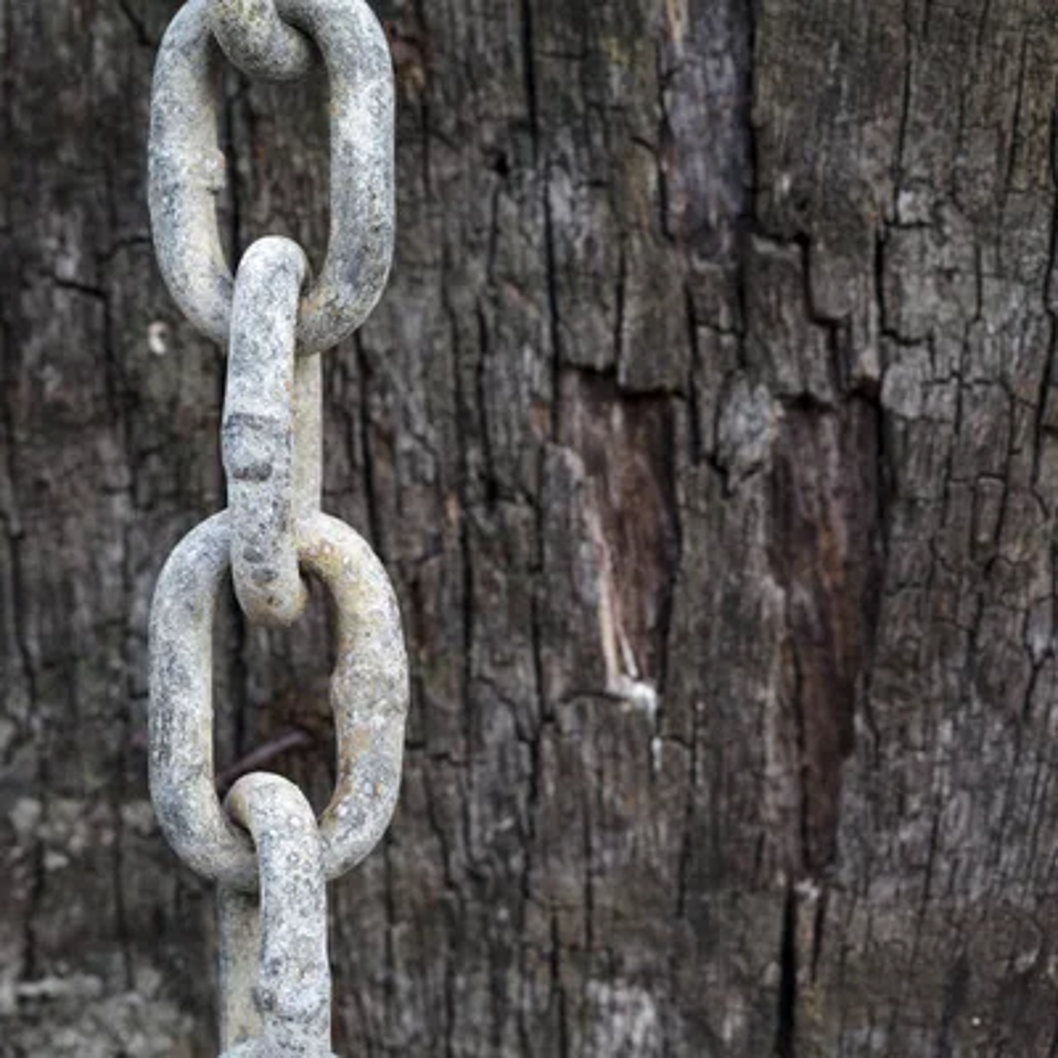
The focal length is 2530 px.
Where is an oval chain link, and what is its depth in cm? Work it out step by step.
Position in the image: (350, 699)
Edge pixels: (247, 890), (310, 517)
Size in pixels = √((310 - 247)² + (890 - 517)²) = 378 px
Physical size ≈ 5.0 cm
Distance = focal length × physical size / size in pixels = 2530 × 5.0 / 378 = 33.5 cm
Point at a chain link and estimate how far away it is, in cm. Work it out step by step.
Position in the image: (268, 432)
Edge pixels: (268, 239), (268, 622)
Size in pixels = 622 - 239 = 383 px
Physical size ≈ 4.8 cm
Distance = focal length × physical size / size in pixels = 2530 × 4.8 / 383 = 31.7 cm
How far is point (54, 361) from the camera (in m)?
0.44
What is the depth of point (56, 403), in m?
0.44
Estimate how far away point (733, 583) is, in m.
0.42
